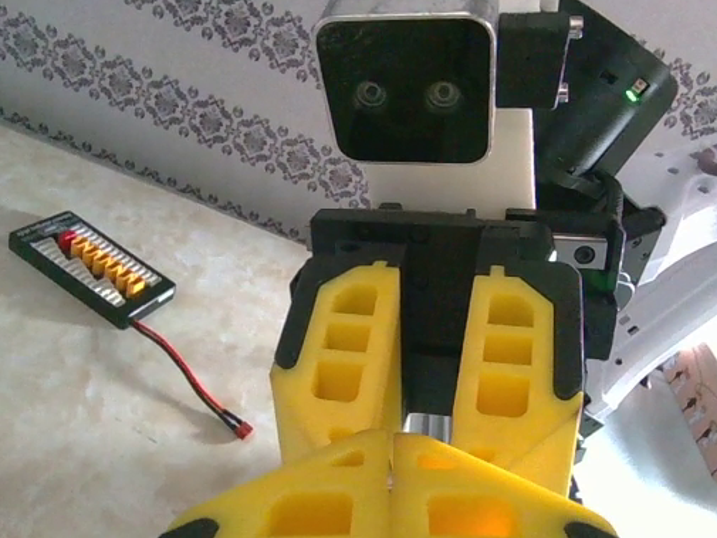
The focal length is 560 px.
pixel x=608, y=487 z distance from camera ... 587 mm.
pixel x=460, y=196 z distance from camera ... 169 mm.
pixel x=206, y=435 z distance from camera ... 464 mm.
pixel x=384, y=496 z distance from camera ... 70 mm.
